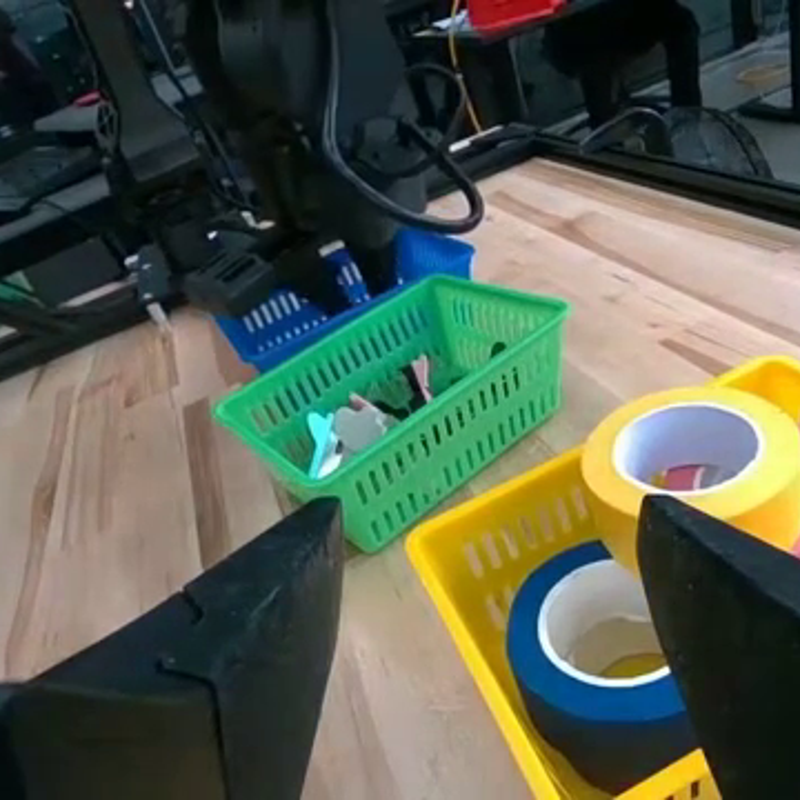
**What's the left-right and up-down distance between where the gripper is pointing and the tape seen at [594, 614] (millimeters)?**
Right by 36 millimeters, then down by 77 millimeters.

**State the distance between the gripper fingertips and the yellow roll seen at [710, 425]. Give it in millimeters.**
Approximately 133 millimeters.

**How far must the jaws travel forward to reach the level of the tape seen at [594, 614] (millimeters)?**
Approximately 80 millimeters.

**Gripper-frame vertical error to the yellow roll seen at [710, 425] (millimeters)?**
Down by 28 millimeters.

